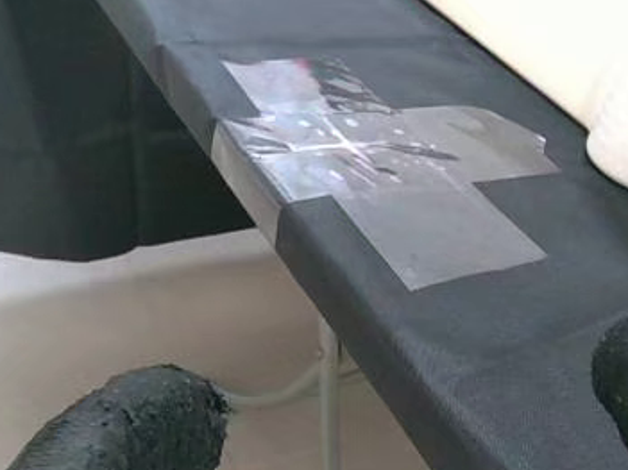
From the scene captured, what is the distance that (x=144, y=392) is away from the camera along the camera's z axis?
87 millimetres

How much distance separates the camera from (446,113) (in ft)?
1.013

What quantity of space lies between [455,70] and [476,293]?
171mm

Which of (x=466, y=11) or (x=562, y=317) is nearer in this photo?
(x=562, y=317)

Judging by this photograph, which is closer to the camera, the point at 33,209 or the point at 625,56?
the point at 625,56

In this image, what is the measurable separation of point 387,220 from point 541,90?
148 mm

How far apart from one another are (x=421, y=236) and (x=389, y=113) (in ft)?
0.287

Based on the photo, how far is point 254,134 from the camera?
27.1cm

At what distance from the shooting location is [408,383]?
184mm

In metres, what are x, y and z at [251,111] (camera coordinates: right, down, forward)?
(-0.023, -0.046, 0.286)

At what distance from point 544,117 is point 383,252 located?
5.62 inches

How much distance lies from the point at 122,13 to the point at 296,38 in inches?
3.23

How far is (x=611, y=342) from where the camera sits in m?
0.096

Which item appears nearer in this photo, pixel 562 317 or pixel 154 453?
pixel 154 453

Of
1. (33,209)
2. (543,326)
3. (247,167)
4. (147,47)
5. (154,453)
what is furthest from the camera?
(33,209)

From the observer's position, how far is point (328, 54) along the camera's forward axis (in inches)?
13.53

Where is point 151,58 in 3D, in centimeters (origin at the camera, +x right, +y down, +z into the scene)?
(-6.9, -7.5, 32.8)

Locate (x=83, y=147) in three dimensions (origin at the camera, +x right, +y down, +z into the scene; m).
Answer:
(-0.276, -0.104, 0.924)

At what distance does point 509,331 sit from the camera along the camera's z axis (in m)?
0.197

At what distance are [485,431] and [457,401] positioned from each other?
0.037 ft

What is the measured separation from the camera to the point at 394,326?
0.639 feet

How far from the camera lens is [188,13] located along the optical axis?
0.356 m

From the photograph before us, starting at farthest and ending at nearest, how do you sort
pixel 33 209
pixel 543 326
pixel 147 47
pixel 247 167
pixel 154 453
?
pixel 33 209 > pixel 147 47 > pixel 247 167 > pixel 543 326 > pixel 154 453
